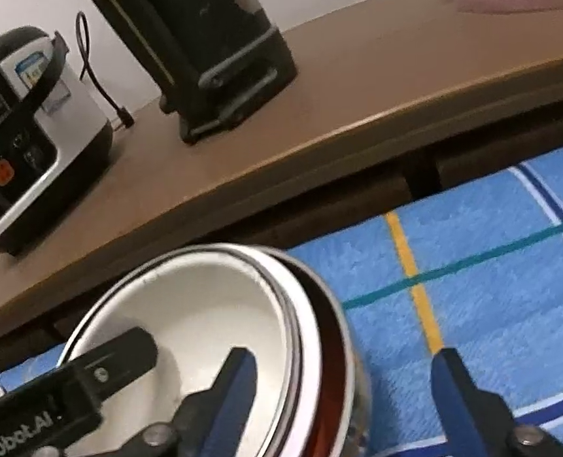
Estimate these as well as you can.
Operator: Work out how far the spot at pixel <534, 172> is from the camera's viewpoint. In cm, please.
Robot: 18.8 cm
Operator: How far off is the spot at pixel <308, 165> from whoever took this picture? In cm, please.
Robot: 22.9 cm
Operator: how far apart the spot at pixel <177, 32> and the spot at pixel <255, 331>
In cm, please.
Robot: 22.4 cm
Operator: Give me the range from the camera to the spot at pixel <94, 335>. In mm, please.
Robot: 157 mm
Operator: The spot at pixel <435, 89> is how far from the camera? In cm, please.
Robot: 20.9 cm
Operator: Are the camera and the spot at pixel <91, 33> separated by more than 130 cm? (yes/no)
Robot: no
